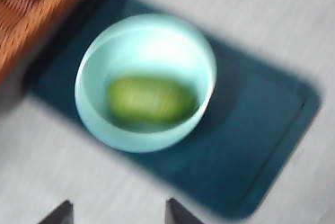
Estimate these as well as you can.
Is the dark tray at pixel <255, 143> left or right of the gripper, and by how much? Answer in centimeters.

right: 13 cm

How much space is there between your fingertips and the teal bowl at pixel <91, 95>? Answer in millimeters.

~255 mm

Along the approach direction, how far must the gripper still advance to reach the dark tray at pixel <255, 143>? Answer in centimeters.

~23 cm

